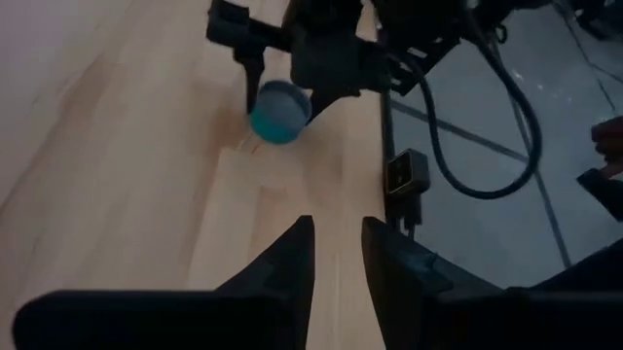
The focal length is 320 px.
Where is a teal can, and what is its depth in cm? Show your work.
Position in the image: (280, 110)
Opposite edges: (256, 100), (304, 125)
Apparent size = √((304 − 256)² + (125 − 100)²) = 54 px
True size ≈ 5.8 cm
Depth = focal length × true size / apparent size = 320 × 5.8 / 54 = 34.4 cm
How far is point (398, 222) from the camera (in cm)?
36.2
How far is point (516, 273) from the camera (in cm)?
163.2
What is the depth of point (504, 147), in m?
2.136
